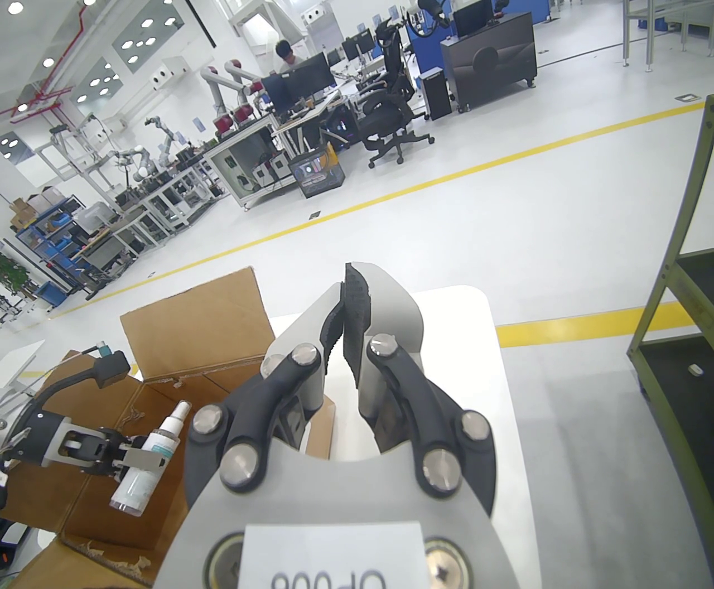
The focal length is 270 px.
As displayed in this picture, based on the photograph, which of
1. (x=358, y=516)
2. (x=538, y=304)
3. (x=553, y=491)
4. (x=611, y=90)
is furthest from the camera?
(x=611, y=90)

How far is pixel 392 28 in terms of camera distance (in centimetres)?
248.2

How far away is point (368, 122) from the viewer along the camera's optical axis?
2548 mm

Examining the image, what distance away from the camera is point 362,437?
391 mm

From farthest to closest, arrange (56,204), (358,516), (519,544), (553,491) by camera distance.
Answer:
(56,204), (553,491), (519,544), (358,516)

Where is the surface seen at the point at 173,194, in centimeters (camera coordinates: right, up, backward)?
(-294.4, 162.2, -460.9)

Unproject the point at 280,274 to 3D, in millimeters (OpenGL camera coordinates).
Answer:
(-494, 100, -2128)

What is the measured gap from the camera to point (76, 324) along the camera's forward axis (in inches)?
147.98

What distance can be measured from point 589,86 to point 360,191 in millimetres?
2268

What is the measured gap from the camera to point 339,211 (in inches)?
96.41

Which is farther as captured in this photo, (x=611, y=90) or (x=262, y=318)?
(x=611, y=90)

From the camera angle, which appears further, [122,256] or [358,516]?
[122,256]

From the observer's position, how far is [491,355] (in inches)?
14.92

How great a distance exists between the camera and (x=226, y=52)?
461.3cm

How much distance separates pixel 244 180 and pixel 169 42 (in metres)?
3.793

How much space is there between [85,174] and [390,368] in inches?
280.20

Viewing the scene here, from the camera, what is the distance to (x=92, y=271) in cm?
453.7

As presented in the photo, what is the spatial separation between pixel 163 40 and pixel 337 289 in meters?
7.306

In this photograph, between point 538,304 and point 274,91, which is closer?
point 538,304

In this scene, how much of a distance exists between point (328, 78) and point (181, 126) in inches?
160.30

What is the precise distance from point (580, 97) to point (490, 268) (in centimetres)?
211.9

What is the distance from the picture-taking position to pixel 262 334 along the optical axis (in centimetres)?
34.7

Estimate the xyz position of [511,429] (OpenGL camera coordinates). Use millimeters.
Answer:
(205, -172, -309)
